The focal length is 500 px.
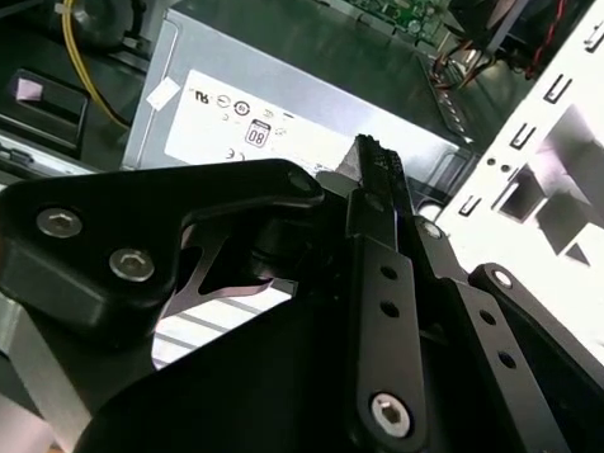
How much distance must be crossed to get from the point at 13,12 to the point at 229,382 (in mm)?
325

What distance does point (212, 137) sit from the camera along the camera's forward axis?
0.22 metres

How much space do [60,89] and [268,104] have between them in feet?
0.30

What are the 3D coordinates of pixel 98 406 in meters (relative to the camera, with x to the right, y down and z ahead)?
(-0.026, 0.023, 0.065)

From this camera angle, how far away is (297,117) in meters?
0.21

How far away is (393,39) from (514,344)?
0.942 ft

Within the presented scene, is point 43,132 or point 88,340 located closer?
point 88,340

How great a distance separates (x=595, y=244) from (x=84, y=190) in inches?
17.46

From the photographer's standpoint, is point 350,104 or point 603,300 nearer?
point 350,104

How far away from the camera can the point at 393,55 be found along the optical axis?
0.30m

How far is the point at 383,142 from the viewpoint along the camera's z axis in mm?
217

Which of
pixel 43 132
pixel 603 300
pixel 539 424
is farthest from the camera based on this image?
pixel 603 300

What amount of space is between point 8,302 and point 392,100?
0.18 meters

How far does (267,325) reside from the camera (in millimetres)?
83

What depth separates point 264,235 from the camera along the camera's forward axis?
0.11 m

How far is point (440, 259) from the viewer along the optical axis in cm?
11.3

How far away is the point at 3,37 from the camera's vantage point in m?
0.31

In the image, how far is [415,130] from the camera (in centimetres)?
21.2

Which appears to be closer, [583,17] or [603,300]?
[583,17]

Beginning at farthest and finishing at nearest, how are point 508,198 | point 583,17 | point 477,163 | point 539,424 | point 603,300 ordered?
point 603,300 → point 508,198 → point 477,163 → point 583,17 → point 539,424

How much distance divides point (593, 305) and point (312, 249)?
1.487 feet

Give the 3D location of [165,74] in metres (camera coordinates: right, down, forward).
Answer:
(-0.056, -0.063, 0.208)

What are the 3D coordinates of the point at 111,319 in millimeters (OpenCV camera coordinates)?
(-26, 13, 71)
